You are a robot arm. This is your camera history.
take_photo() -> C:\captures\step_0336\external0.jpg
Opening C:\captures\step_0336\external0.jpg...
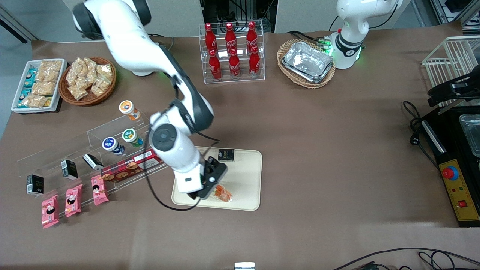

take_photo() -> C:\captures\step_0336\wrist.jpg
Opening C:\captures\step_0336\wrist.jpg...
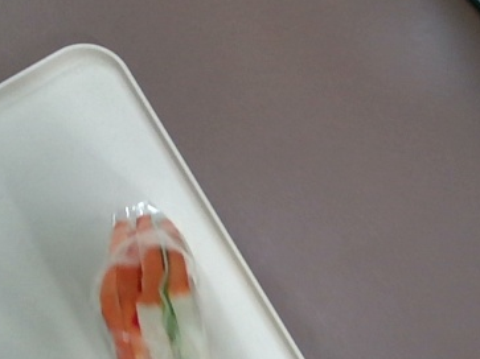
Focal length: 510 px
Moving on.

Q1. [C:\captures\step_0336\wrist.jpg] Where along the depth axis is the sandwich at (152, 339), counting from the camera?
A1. 252 millimeters

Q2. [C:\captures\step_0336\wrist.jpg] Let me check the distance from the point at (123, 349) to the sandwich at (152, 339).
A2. 19 millimeters

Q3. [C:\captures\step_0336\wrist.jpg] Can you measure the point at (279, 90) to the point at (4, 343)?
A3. 257 millimeters

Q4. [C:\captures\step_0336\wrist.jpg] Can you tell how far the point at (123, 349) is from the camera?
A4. 258 millimeters

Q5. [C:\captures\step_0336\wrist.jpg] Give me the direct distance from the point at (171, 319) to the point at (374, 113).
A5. 217 millimeters

